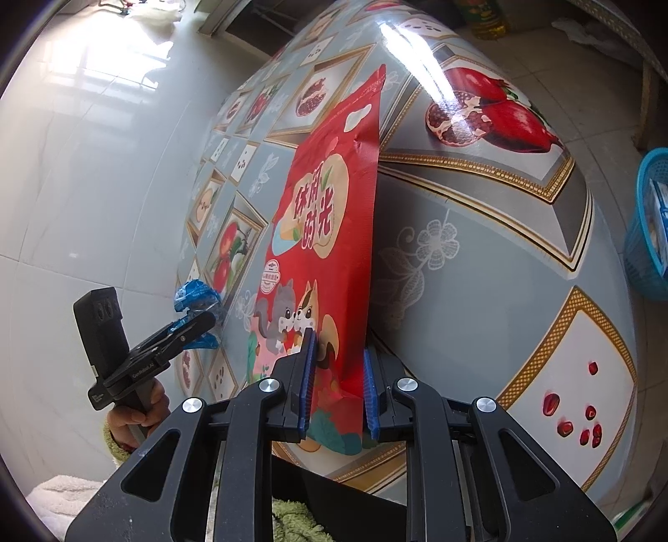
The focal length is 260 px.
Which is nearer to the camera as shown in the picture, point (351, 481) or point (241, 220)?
point (351, 481)

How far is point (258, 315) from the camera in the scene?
0.584 feet

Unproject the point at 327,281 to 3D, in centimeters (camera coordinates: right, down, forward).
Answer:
(-0.6, 0.3, 11.3)

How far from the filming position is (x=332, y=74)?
0.706 feet

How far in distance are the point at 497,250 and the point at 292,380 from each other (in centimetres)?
8.9

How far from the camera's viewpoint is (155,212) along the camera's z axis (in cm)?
47.2

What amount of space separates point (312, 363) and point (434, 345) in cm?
5.0

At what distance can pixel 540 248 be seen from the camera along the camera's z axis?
74 millimetres

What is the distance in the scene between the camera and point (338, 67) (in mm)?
209

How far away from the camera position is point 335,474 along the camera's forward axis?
120 mm

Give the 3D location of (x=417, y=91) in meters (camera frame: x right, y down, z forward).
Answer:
(0.048, -0.116, 0.127)

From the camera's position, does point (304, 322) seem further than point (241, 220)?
No

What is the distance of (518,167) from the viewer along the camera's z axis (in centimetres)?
8.4

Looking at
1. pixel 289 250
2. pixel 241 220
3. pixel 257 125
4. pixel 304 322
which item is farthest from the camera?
pixel 257 125

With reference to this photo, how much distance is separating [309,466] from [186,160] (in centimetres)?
71.8

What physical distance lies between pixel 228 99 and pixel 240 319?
70.6 cm

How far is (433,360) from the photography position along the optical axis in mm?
96
